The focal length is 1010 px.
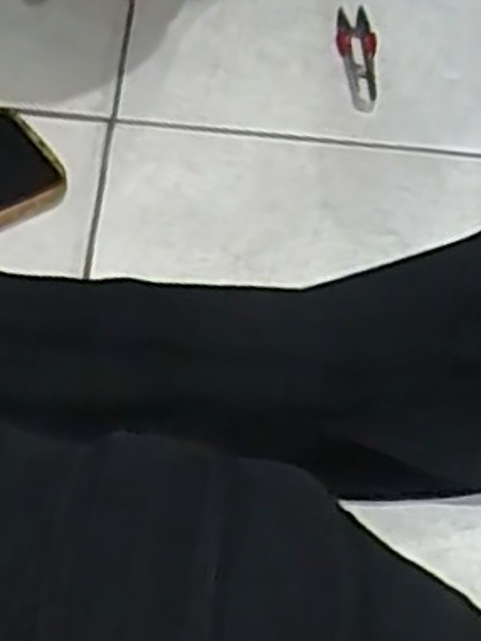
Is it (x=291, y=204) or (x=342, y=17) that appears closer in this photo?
(x=291, y=204)

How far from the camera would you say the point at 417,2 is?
740mm

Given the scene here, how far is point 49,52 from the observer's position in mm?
687

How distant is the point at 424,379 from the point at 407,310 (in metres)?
0.052

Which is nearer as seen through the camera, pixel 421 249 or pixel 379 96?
pixel 421 249

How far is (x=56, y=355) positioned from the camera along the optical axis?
1.781 feet

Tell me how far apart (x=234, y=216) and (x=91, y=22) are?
192mm

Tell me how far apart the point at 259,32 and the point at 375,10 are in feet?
0.270

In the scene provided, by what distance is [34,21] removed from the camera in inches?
27.81

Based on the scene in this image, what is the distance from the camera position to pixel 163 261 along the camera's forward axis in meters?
0.592

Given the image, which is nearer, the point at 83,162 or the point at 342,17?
the point at 83,162

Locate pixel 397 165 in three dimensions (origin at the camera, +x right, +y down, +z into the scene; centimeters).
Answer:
(9.9, -9.6, 65.7)

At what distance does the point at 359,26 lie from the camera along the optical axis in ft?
2.394

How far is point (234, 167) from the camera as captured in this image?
25.54 inches

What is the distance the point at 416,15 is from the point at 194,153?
0.200 m

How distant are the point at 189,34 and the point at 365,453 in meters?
0.351

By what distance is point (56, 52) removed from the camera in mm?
688

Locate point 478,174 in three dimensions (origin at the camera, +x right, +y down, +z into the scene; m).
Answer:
(0.149, -0.090, 0.654)

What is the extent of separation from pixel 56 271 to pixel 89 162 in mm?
89

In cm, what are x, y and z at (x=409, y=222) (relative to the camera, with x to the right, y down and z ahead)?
(10.1, -5.7, 61.8)

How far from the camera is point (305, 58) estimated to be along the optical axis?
71.2 centimetres
